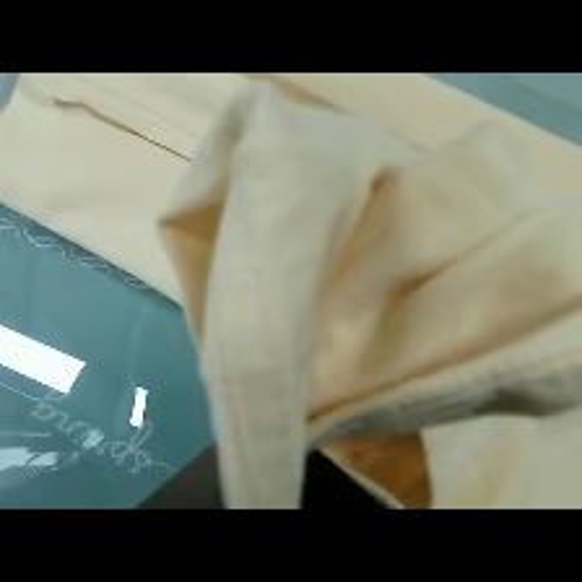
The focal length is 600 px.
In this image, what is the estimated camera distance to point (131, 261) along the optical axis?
1.230 ft

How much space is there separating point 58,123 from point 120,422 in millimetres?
198

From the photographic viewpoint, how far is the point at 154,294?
37.7 cm

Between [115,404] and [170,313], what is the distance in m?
0.08

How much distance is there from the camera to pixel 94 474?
42.1 centimetres

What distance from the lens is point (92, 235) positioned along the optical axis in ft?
1.25

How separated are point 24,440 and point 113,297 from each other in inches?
5.06

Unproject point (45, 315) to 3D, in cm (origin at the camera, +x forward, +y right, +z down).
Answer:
(40.9, -14.2, -0.5)

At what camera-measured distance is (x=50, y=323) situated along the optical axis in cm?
41.0

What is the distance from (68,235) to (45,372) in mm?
101

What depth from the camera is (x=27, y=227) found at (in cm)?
39.5

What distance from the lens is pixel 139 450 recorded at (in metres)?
0.41

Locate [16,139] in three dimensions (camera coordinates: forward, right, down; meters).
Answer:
(0.379, -0.150, -0.117)

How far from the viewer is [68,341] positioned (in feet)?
1.34

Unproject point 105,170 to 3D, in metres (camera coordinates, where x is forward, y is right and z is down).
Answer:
(0.366, -0.091, -0.094)

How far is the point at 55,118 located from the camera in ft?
1.21

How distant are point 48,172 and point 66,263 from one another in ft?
0.19
